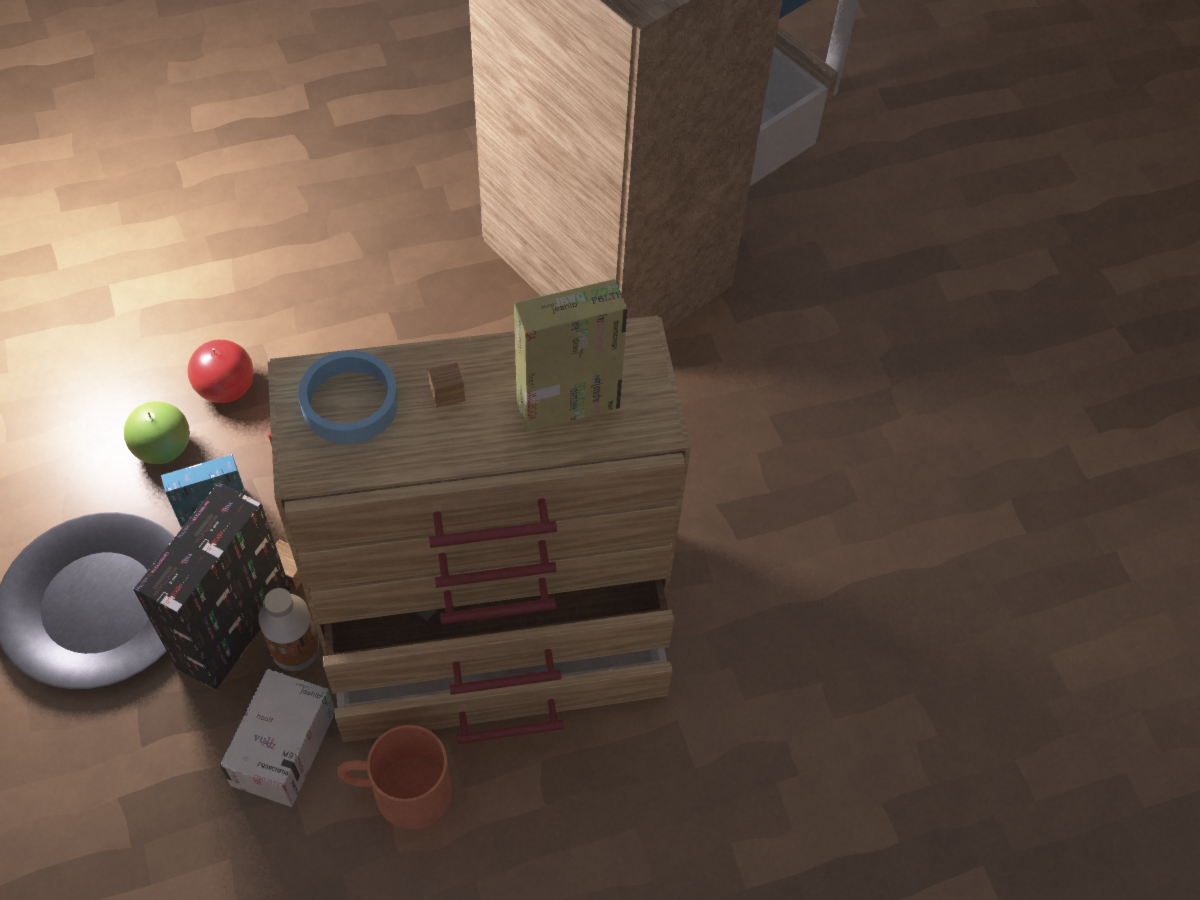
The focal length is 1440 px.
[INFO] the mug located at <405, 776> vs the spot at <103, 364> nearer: The mug located at <405, 776>
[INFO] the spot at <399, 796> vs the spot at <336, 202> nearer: The spot at <399, 796>
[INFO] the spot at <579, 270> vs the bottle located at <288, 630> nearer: The bottle located at <288, 630>
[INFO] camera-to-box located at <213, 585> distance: 5 feet
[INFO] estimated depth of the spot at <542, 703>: 5 feet
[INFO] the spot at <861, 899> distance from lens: 5 feet
